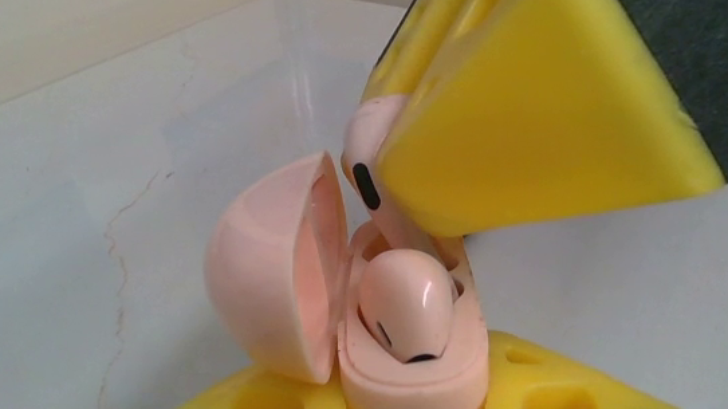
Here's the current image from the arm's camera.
the seated earbud at (x=405, y=287) z distance from camera = 7 cm
depth to the pink charging case = 6 cm
